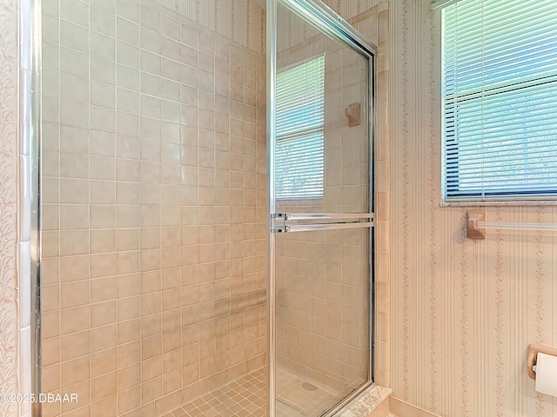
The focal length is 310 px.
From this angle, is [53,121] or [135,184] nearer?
[53,121]

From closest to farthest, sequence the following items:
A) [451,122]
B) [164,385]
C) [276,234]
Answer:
[276,234] → [451,122] → [164,385]

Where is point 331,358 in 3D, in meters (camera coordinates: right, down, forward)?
(0.23, 0.66, 1.36)

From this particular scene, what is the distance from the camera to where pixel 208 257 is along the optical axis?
5.70 ft

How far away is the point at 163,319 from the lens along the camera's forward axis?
5.08 feet

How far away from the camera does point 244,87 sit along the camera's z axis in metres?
1.91

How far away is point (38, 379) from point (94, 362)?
88 centimetres

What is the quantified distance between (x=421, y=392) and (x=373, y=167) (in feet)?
3.42

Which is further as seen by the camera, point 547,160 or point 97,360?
point 97,360

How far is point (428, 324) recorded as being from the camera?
1361mm

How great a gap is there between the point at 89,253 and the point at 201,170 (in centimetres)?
67

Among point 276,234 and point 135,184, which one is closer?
point 276,234

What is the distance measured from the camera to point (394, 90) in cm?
146

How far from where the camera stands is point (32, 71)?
58 centimetres

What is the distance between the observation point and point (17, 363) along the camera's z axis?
554mm

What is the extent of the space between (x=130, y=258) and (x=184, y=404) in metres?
0.83

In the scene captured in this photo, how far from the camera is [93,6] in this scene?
132 cm

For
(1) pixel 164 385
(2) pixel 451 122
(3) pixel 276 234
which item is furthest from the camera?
(1) pixel 164 385

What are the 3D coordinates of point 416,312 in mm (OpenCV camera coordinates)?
(620, 468, 1399)

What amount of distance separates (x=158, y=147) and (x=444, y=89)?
1.33 meters

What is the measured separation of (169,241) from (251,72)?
3.79 feet

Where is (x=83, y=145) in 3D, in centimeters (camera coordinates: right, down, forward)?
(-82, -26, 130)

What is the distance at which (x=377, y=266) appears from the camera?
151 centimetres
